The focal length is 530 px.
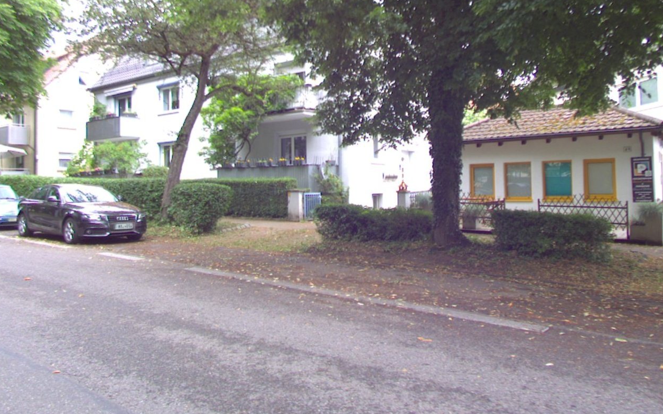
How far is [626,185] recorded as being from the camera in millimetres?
14559

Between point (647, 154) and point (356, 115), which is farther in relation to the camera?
point (647, 154)

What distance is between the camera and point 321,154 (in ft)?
68.0

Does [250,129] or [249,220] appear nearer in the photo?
[249,220]

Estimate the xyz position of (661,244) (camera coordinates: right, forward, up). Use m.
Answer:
(7.28, 11.70, -0.79)

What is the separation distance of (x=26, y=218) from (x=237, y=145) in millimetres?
10477

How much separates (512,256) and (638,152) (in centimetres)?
791

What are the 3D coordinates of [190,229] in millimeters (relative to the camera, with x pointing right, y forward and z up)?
(-3746, 14105, -571)

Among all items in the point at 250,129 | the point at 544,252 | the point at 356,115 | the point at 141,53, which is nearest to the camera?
the point at 544,252

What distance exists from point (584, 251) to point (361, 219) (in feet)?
14.3

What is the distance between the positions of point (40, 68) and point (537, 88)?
25.2m

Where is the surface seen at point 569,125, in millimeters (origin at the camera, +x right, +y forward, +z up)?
(7098, 15542, 2366)

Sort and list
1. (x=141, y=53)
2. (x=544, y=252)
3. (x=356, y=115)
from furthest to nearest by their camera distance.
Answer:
(x=141, y=53) → (x=356, y=115) → (x=544, y=252)

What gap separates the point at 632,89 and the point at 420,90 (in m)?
4.60

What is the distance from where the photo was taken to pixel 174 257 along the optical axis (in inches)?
417

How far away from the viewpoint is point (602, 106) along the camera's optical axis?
415 inches

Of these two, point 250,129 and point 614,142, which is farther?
point 250,129

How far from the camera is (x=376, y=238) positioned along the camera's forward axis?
10967mm

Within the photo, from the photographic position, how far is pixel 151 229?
48.4 ft

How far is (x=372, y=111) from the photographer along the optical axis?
40.0 ft

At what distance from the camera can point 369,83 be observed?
12.3 metres

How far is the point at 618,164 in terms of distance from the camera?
1468 cm

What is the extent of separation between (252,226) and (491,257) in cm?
898
